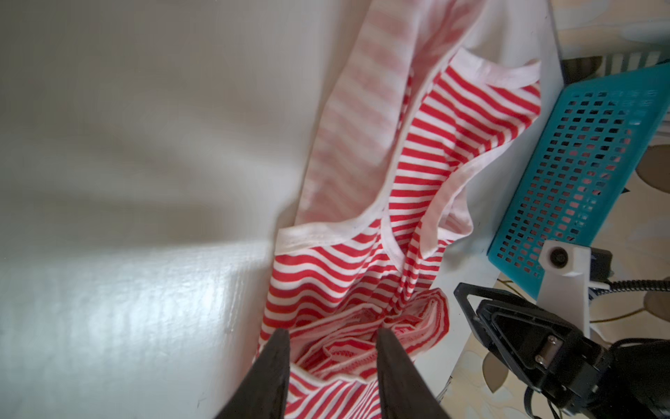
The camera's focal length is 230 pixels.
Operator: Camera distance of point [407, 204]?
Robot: Around 17.0 cm
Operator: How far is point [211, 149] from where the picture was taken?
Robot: Around 9.0 cm
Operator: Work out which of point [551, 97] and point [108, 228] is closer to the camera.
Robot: Point [108, 228]
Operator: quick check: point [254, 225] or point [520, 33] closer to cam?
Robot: Point [254, 225]
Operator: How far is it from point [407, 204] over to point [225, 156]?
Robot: Around 12.4 cm
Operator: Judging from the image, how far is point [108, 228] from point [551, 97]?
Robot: Around 48.3 cm
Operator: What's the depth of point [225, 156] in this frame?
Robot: Around 9.4 cm
